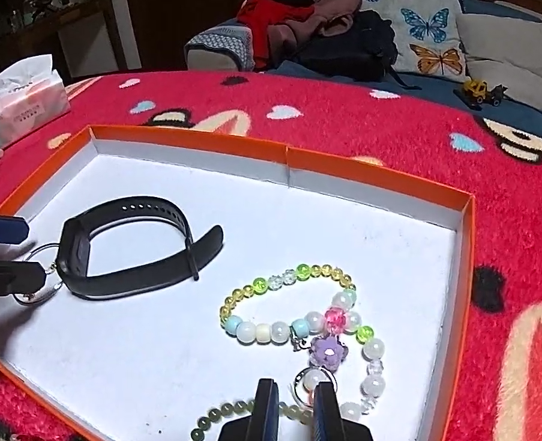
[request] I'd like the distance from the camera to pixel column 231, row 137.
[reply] Roughly 9.8 inches from the viewpoint.
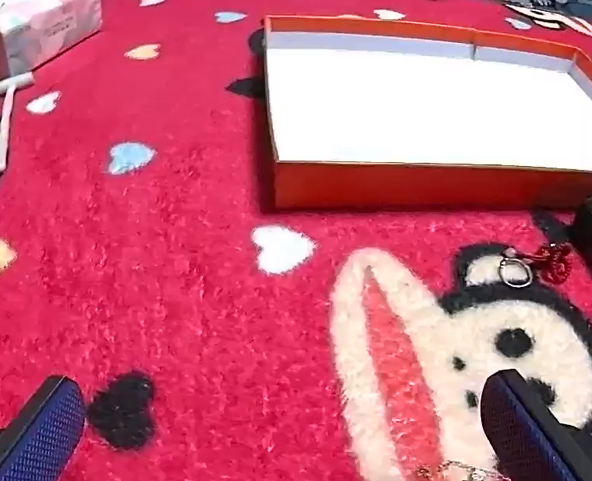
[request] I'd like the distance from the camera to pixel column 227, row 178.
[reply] Roughly 10.6 inches from the viewpoint.
